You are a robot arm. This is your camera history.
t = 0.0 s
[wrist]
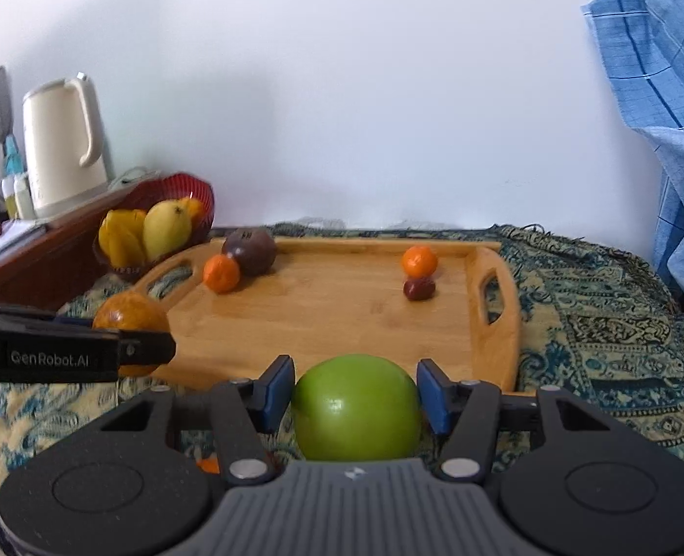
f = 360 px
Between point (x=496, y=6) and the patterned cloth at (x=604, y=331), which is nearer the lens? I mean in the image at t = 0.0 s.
The patterned cloth at (x=604, y=331)
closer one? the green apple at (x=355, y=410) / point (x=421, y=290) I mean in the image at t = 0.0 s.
The green apple at (x=355, y=410)
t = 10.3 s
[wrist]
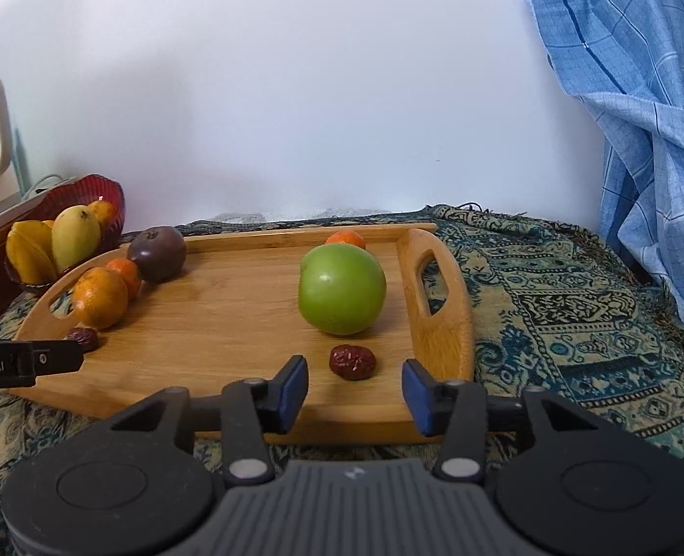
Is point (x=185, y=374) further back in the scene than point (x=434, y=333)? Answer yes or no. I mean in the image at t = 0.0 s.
No
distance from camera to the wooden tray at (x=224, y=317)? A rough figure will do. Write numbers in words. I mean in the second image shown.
Eleven inches
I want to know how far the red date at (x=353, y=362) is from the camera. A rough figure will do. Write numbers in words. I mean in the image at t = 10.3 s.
Eight inches
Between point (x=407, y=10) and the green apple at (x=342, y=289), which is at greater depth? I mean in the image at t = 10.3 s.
Point (x=407, y=10)
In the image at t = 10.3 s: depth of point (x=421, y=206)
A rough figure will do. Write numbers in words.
Twenty-three inches
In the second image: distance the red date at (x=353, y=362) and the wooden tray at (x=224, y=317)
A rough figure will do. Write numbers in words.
Five inches
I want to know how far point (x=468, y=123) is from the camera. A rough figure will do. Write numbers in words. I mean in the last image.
Twenty inches
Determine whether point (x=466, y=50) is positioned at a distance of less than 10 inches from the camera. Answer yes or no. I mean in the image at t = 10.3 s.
No
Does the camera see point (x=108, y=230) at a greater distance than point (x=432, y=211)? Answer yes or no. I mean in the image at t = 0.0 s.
No
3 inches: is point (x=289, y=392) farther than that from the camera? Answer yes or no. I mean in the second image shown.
Yes
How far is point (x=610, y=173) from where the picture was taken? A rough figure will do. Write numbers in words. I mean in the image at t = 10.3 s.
Seventeen inches
